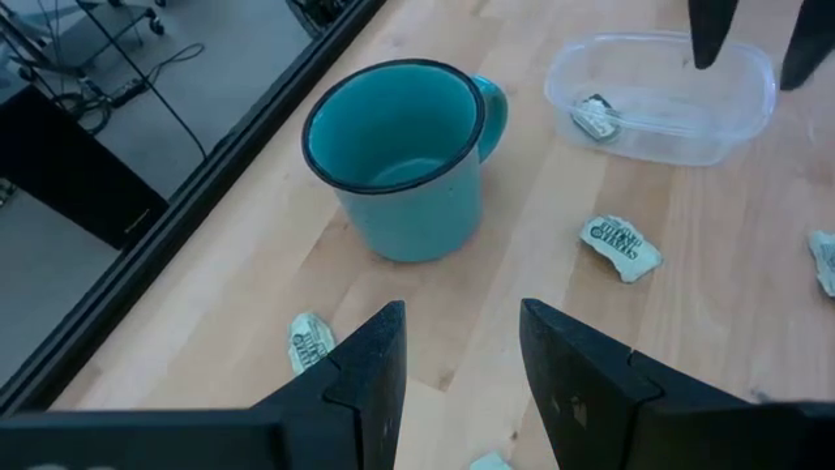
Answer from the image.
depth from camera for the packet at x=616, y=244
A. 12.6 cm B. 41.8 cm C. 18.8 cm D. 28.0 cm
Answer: D
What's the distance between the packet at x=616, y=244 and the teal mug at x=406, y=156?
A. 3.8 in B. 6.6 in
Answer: B
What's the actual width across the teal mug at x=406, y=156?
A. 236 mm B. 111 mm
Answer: B
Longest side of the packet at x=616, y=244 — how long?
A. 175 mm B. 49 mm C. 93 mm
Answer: B
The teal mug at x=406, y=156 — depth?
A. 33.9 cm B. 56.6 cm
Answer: A
